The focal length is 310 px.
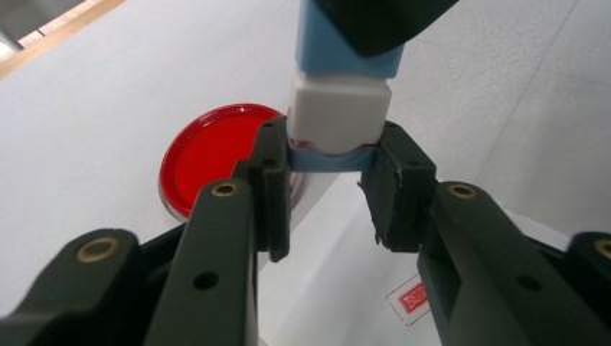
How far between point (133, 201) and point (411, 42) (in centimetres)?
20.5

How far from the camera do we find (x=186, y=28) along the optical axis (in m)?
0.283

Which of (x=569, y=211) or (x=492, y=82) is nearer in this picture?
(x=569, y=211)

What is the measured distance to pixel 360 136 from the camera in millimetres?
92

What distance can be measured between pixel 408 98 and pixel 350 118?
111 mm

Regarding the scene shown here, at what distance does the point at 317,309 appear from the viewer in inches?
5.12

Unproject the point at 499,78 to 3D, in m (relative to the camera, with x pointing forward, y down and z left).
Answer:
(0.182, -0.056, -0.114)

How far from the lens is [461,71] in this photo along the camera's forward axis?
191mm

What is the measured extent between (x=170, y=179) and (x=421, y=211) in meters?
0.132

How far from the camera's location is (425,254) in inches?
3.21

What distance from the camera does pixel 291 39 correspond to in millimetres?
242

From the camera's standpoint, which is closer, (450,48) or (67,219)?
(67,219)

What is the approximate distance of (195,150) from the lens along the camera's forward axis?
17.5cm

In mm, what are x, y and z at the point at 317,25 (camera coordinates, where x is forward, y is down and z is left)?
(76, -36, -3)

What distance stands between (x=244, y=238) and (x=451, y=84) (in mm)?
173

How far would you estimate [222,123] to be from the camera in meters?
0.184

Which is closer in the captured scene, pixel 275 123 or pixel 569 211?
pixel 275 123
